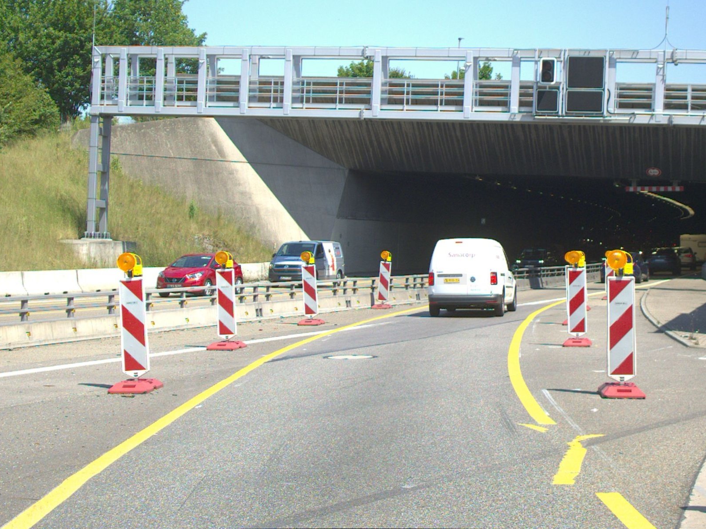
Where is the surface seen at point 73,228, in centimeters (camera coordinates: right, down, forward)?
(-1091, -139, 5906)

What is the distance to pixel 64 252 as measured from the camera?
57977mm

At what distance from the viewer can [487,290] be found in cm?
3426

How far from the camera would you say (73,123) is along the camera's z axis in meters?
74.4

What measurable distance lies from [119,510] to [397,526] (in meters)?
1.66

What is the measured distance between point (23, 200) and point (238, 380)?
44.8 meters

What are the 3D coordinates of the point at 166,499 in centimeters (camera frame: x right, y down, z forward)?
(-114, 143, 924)

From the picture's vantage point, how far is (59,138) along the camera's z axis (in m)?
72.9

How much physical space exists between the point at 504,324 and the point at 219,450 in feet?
66.9

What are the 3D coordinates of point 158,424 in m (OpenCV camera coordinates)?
(-1.69, 1.38, 13.13)

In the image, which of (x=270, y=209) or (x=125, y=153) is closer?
(x=125, y=153)

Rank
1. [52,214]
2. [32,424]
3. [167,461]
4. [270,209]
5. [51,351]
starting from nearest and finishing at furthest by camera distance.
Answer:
[167,461] → [32,424] → [51,351] → [52,214] → [270,209]

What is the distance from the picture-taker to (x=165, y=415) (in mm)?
14079

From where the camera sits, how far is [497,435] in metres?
12.7

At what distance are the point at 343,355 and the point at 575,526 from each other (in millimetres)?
13827

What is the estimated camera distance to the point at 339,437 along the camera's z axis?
12404 millimetres

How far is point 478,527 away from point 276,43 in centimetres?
5335

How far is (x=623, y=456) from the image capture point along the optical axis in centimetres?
1143

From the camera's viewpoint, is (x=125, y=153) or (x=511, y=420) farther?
(x=125, y=153)

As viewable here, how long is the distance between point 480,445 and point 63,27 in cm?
6694

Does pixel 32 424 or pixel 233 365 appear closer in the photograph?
pixel 32 424

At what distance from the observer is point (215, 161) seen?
3063 inches

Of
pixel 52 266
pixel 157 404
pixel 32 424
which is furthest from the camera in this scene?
pixel 52 266
